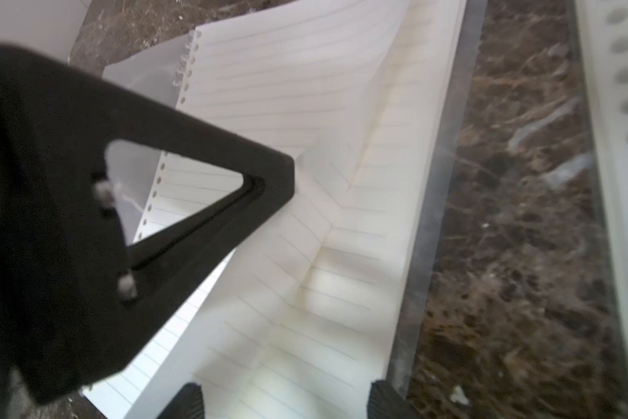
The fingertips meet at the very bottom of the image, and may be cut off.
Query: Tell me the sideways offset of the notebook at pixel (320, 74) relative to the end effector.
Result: Right by 18 mm.
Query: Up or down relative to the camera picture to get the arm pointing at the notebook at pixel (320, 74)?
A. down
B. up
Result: B.
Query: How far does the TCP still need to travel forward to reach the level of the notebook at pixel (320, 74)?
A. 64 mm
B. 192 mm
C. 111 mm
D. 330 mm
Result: C.
